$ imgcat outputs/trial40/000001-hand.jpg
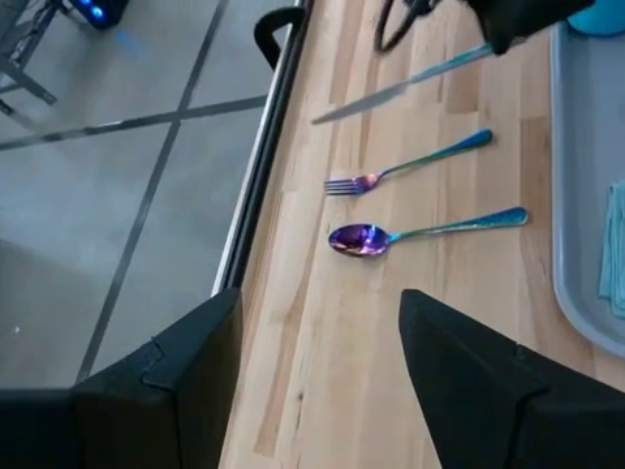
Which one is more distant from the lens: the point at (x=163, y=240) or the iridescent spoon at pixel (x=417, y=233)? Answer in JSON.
{"result": "point at (x=163, y=240)"}
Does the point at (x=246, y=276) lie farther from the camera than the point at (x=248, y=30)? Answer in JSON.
{"result": false}
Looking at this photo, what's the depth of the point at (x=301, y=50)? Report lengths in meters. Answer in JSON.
{"result_m": 0.69}
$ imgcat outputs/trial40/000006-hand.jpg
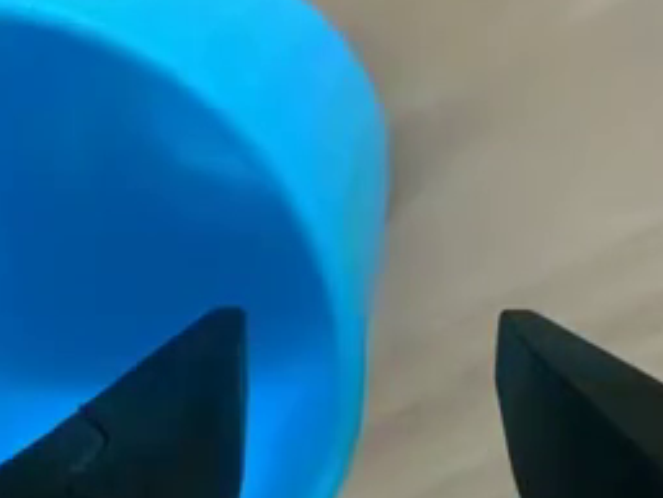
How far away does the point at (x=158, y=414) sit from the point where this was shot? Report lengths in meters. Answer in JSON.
{"result_m": 0.07}
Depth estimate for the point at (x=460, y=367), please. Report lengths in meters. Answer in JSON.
{"result_m": 0.19}
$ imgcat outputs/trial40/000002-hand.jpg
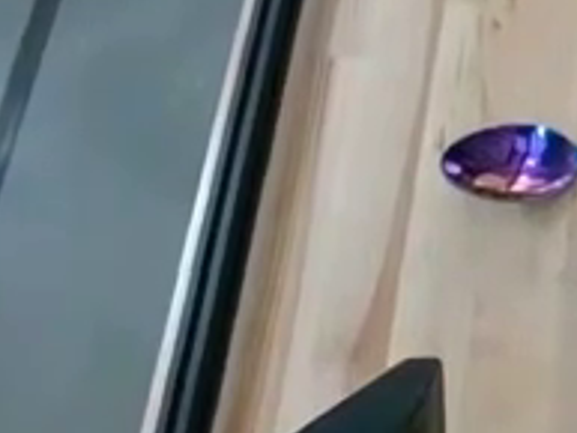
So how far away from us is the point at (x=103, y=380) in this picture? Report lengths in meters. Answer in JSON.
{"result_m": 1.75}
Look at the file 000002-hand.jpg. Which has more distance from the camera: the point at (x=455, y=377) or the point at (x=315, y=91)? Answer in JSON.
{"result": "point at (x=315, y=91)"}
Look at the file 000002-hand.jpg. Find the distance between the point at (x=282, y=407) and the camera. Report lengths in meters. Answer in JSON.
{"result_m": 0.50}
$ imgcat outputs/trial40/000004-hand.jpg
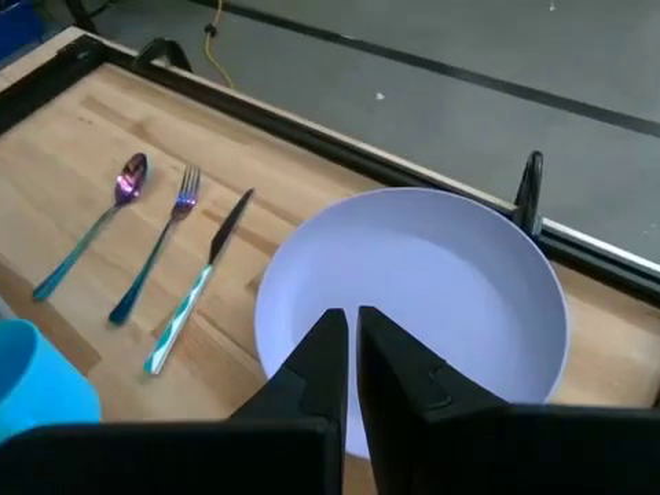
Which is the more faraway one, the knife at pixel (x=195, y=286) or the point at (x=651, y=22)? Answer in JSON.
{"result": "point at (x=651, y=22)"}
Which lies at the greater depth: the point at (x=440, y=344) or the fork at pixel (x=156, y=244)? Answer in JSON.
{"result": "fork at pixel (x=156, y=244)"}
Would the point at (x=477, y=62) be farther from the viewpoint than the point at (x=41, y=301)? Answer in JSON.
{"result": true}
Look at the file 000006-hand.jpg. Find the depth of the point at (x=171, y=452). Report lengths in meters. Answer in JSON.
{"result_m": 0.07}
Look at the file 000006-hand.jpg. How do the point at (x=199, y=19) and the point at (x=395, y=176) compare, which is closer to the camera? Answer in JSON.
{"result": "point at (x=199, y=19)"}
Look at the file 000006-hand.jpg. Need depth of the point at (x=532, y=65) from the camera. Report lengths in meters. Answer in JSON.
{"result_m": 0.16}
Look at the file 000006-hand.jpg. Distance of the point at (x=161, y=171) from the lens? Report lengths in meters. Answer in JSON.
{"result_m": 0.16}
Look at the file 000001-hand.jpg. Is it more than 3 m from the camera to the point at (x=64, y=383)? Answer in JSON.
{"result": false}
